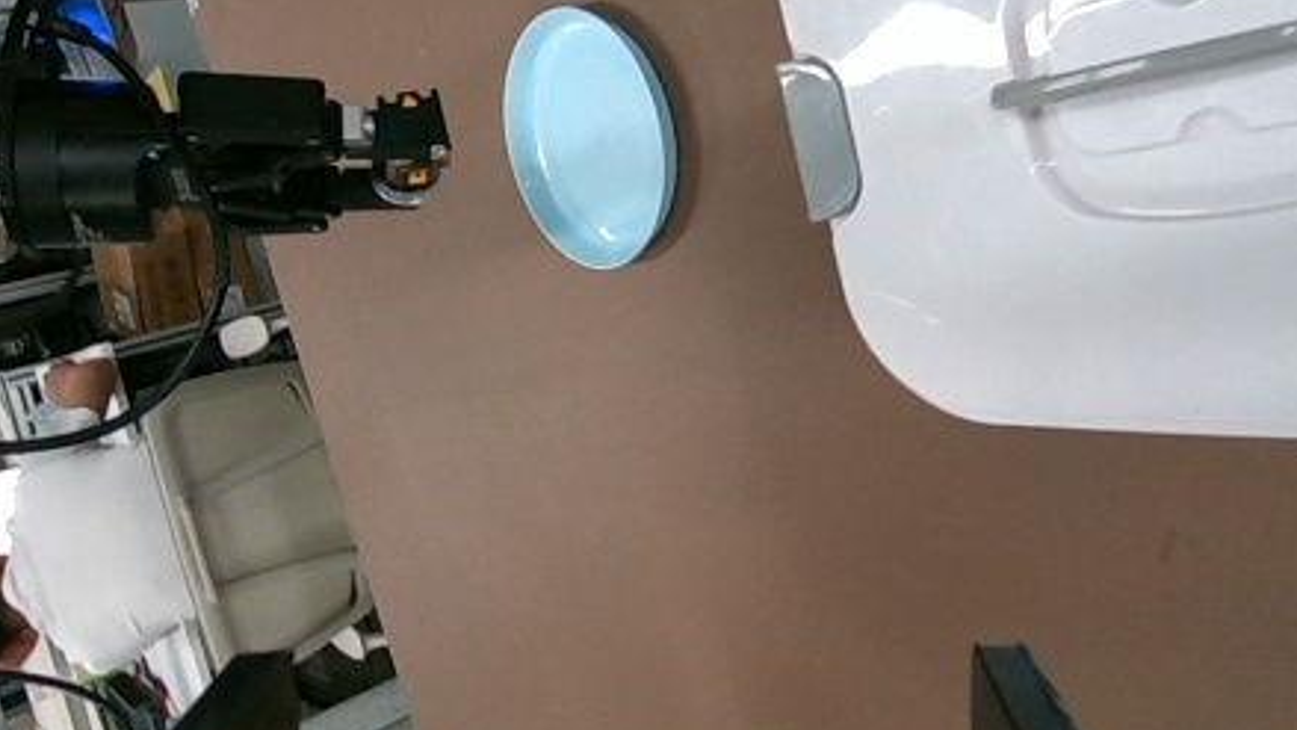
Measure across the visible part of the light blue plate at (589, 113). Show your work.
Actual size ≈ 18.3 cm
Opposite edges: (590, 13), (590, 267)
Size in the image = 267 - 13 = 254 px
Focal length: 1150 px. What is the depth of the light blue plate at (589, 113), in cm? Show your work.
Depth = focal length * actual size / size in the image = 1150 * 18.3 / 254 = 82.9 cm
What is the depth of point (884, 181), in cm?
43.6
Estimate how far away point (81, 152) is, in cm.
43.0
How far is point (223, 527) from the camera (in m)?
1.58
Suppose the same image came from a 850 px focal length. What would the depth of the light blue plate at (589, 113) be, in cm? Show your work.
Depth = focal length * actual size / size in the image = 850 * 18.3 / 254 = 61.2 cm
